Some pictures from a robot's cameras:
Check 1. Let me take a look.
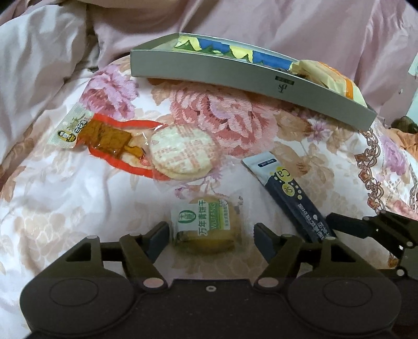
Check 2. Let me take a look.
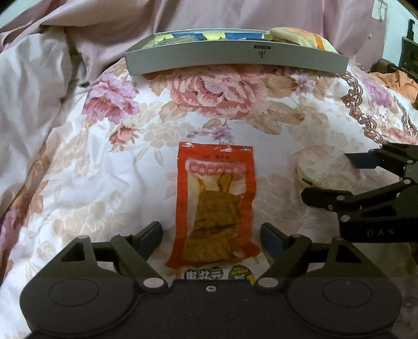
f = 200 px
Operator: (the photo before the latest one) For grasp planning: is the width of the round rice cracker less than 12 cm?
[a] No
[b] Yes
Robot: b
